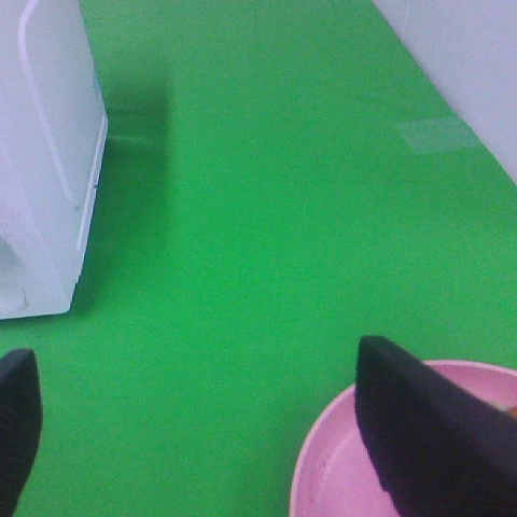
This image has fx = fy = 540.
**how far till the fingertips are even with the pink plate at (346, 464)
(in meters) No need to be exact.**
0.15

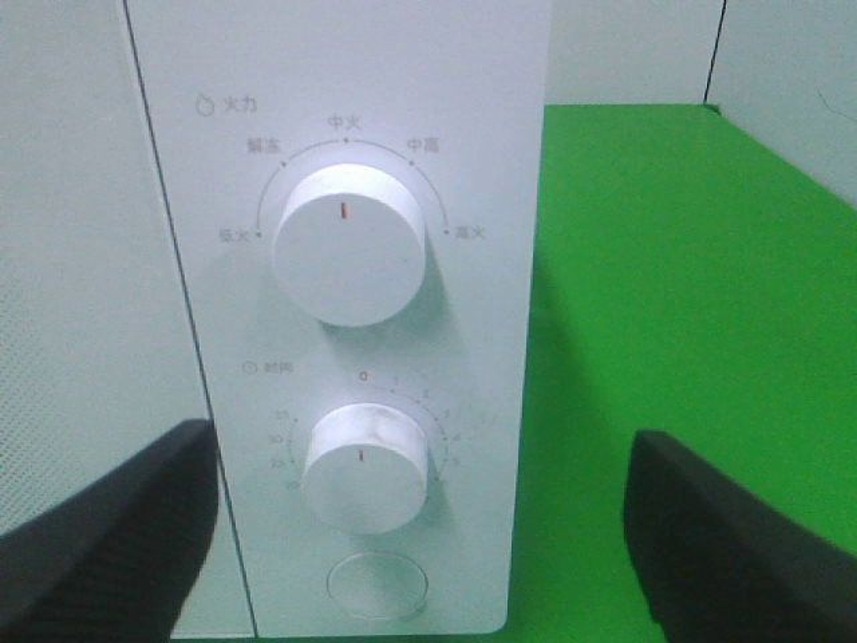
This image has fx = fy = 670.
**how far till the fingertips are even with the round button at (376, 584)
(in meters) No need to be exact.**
0.09

